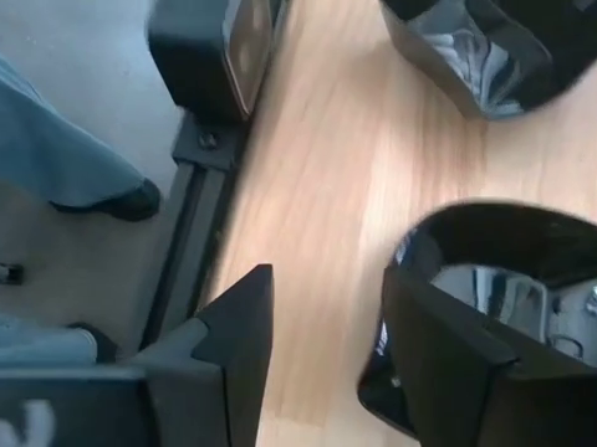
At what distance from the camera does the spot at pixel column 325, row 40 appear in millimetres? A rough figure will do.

~181mm

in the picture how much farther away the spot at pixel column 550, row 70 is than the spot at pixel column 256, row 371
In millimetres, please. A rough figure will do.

~82mm

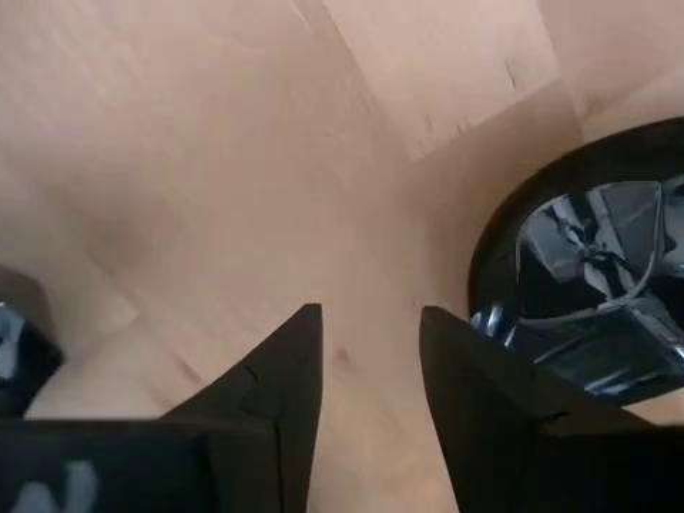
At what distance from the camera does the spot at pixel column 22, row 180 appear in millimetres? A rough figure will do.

~120mm

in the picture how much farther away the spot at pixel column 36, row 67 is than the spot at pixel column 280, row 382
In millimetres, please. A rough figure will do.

~44mm

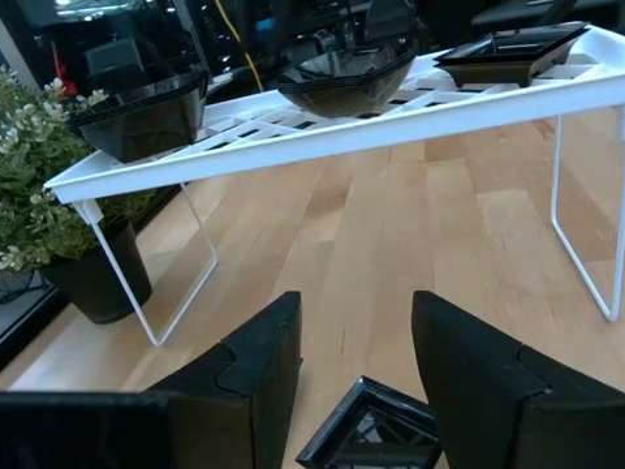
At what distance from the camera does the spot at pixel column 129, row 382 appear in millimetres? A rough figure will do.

~322mm

